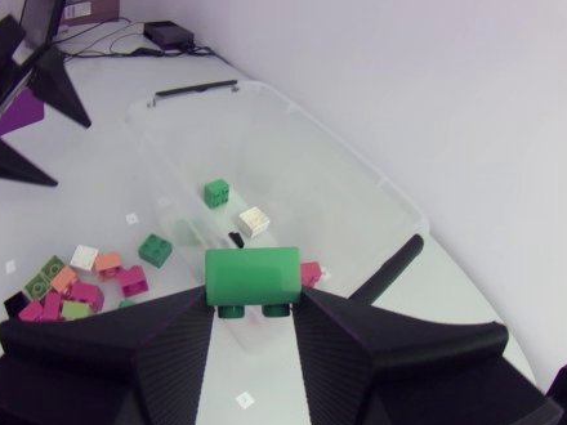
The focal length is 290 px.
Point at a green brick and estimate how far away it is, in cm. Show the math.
Location: (251, 273)
Opposite edges: (205, 282), (302, 282)
Apparent size = 302 - 205 = 97 px
Actual size ≈ 3.2 cm
Distance = focal length * actual size / apparent size = 290 * 3.2 / 97 = 9.6 cm
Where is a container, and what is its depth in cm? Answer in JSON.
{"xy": [353, 171], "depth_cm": 29.4}
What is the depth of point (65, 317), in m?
0.25
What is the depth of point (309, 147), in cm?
33.1
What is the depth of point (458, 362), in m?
0.04
